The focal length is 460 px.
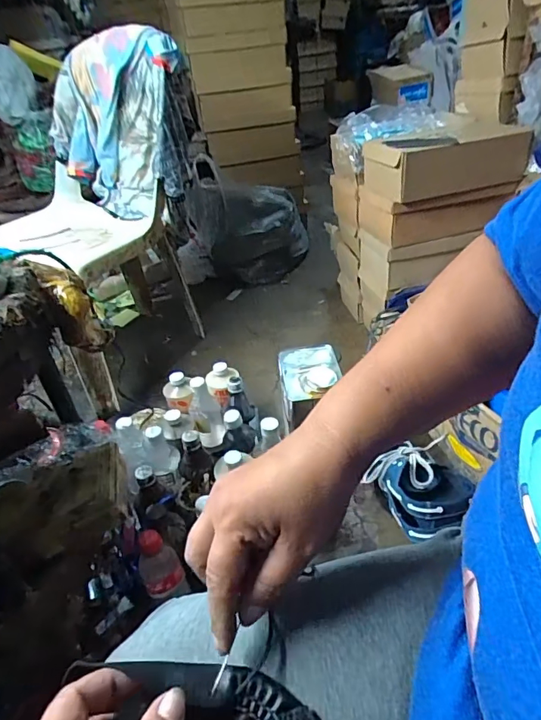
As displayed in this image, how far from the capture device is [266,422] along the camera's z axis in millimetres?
801

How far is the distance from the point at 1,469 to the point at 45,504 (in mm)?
91

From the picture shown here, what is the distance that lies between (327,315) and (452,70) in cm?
119.6

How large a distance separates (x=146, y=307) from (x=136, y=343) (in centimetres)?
21.3

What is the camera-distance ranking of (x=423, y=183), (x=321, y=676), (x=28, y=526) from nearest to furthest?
1. (x=321, y=676)
2. (x=28, y=526)
3. (x=423, y=183)

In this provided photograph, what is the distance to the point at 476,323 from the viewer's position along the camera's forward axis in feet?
0.984

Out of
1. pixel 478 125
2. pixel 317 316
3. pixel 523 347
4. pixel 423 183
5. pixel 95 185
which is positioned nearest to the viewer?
pixel 523 347

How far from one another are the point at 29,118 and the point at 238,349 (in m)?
1.034

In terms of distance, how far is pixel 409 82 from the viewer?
1939 mm

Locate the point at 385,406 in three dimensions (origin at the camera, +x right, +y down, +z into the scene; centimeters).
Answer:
(7.1, 2.9, 28.6)

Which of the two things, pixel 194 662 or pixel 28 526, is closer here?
pixel 194 662

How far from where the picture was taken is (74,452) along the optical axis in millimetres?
627

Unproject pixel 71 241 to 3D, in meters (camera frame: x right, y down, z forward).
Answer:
(-0.480, -0.286, 1.118)

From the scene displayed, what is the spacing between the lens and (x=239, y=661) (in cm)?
27.4

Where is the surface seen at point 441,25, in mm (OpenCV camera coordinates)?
(733, -1435, 1989)

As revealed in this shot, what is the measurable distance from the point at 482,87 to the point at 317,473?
1168mm

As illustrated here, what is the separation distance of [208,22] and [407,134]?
0.835 metres

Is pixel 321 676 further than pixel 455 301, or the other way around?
pixel 455 301

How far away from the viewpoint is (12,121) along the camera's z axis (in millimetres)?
1493

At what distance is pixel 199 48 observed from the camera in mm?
1467

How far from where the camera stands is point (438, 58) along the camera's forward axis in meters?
1.865

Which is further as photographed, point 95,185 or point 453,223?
point 95,185

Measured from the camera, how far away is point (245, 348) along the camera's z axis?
1326mm
